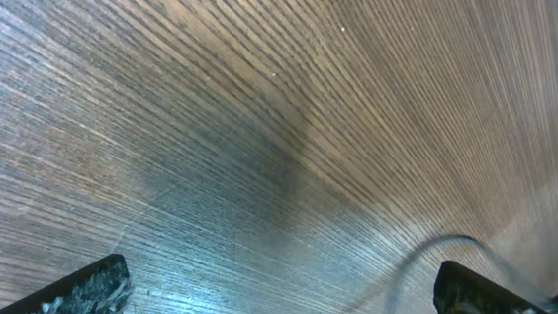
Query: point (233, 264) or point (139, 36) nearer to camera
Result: point (139, 36)
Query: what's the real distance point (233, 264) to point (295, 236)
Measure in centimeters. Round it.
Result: 3 centimetres
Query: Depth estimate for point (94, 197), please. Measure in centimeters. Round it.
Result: 11 centimetres
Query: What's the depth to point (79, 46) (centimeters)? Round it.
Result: 9 centimetres
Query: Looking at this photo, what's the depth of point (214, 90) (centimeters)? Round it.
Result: 11 centimetres
